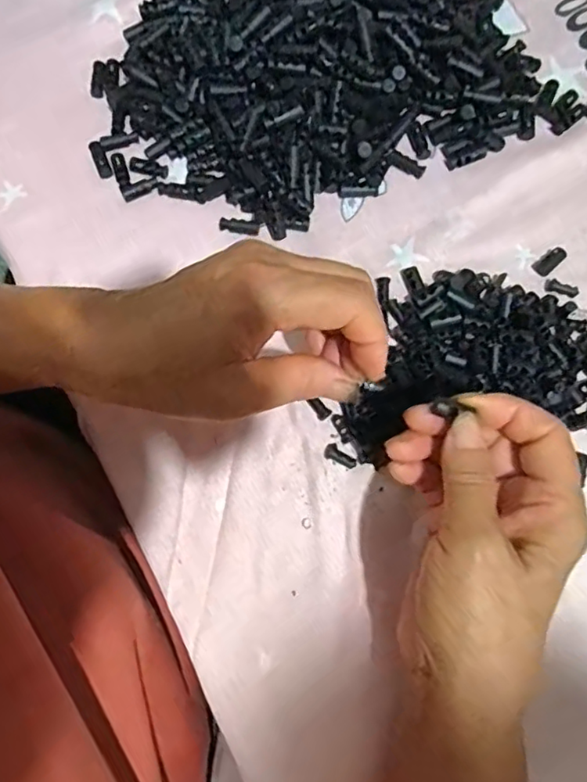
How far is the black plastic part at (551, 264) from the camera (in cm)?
35.4
